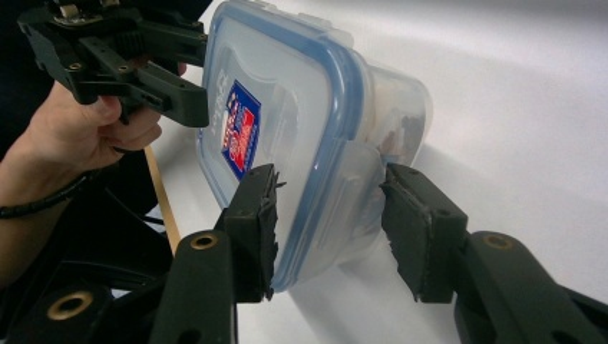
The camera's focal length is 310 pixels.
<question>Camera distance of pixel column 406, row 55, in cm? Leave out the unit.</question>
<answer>17.5</answer>
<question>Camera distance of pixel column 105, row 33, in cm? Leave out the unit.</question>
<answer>19.6</answer>
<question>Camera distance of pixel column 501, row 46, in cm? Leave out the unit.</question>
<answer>14.1</answer>
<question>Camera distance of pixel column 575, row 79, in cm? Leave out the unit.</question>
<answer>11.8</answer>
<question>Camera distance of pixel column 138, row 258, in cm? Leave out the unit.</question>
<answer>44.4</answer>
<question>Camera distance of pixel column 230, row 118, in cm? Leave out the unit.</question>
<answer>16.5</answer>
